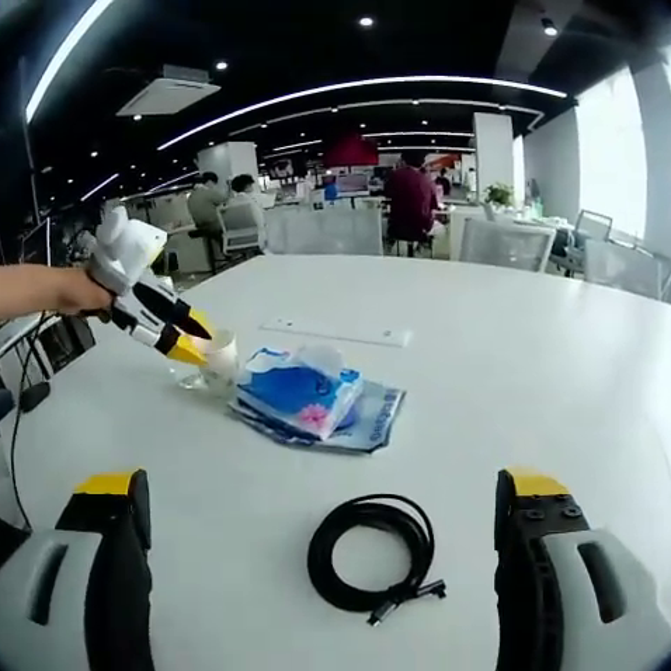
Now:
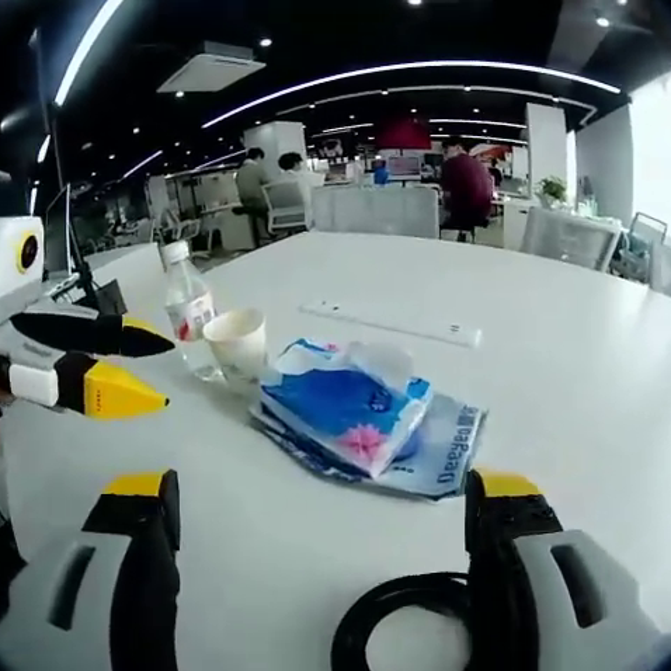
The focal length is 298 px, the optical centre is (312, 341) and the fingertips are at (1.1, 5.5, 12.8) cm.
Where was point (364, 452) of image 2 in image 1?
[314, 422]
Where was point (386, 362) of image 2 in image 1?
[324, 359]
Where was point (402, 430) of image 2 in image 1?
[339, 405]
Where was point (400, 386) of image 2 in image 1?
[335, 374]
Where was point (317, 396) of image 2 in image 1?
[279, 387]
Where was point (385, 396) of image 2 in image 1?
[326, 383]
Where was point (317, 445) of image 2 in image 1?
[282, 423]
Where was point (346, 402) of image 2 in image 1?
[299, 389]
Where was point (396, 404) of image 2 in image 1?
[333, 387]
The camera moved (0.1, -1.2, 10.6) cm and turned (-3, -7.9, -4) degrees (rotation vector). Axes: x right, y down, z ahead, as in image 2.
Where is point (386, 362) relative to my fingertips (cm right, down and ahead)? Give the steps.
Match in image 1: (324, 359)
Lens distortion: too large to triangulate
Depth ≈ 23.3 cm
Right of the camera = (x - centre x) × depth / focal length = (386 - 312) × 23.3 / 298 = 5.8 cm
Down from the camera = (y - centre y) × depth / focal length = (362 - 341) × 23.3 / 298 = 1.6 cm
From the fingertips = (right, down, depth) - fingertips = (5.8, 1.6, 23.3) - (1.1, 5.5, 12.8) = (4.7, -3.9, 10.5) cm
Is that point where the fingertips would close? no
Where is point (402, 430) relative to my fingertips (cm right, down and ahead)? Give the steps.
Match in image 1: (339, 405)
Lens distortion: too large to triangulate
Depth ≈ 22.2 cm
Right of the camera ≈ 7.2 cm
Down from the camera ≈ 7.1 cm
From the fingertips = (right, down, depth) - fingertips = (7.2, 7.1, 22.2) - (1.1, 5.5, 12.8) = (6.1, 1.6, 9.4) cm
Is that point where the fingertips would close? no
